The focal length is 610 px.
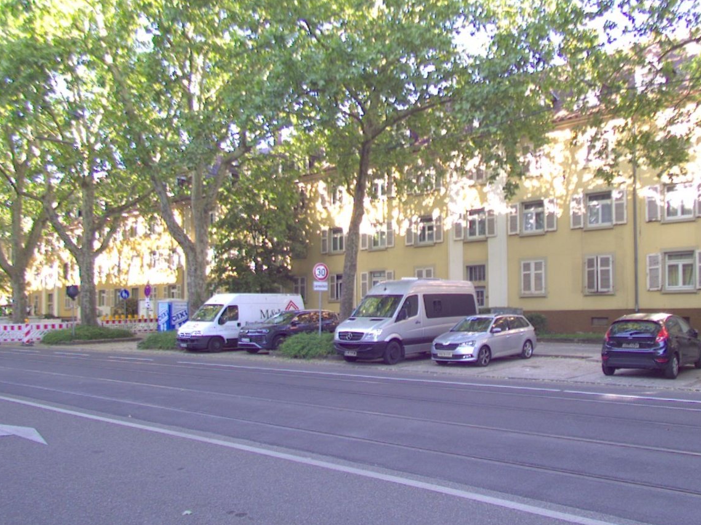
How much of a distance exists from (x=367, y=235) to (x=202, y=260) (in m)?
11.5

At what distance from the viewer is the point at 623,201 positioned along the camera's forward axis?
26.6m

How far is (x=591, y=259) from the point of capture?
27.4m

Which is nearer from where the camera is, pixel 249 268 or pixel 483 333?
pixel 483 333

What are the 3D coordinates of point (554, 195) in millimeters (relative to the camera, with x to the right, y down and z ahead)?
(9858, -3178, 28982)

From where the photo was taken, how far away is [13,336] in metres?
41.0

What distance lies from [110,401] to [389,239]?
26473 mm

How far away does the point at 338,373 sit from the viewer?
613 inches

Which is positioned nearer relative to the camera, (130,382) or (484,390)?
(484,390)

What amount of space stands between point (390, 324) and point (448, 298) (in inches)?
127

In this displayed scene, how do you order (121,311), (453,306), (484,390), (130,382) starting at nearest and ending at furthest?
(484,390)
(130,382)
(453,306)
(121,311)

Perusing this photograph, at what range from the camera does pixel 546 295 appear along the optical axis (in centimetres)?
2888

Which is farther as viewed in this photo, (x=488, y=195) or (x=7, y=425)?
(x=488, y=195)

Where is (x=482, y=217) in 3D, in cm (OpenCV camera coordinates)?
(696, -231, 3180)

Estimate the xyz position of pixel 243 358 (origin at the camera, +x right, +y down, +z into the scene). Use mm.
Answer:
(-3867, 3435, 22782)

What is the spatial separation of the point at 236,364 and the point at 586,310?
16.6 meters

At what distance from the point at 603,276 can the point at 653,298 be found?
2387mm

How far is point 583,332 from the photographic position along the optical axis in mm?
27413

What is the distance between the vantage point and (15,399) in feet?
37.6

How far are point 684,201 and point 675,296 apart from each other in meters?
4.02

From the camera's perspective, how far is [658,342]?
1313 cm

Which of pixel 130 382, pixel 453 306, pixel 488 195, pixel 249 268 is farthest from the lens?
pixel 249 268

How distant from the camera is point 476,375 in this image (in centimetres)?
1540
